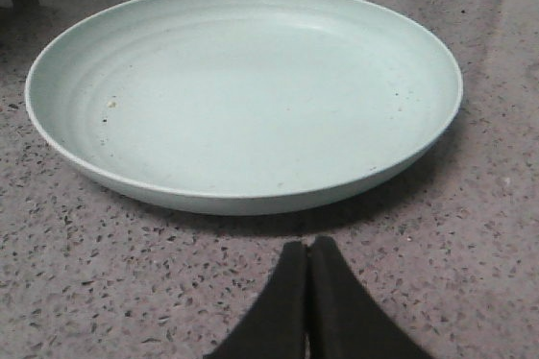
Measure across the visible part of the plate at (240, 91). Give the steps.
True size ≈ 18.3 cm
Edge pixels: (25, 100), (461, 100)
Size in the image = 461 - 25 = 436 px
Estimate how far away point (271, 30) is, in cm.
30.9
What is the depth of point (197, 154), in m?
0.212
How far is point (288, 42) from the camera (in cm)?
29.9
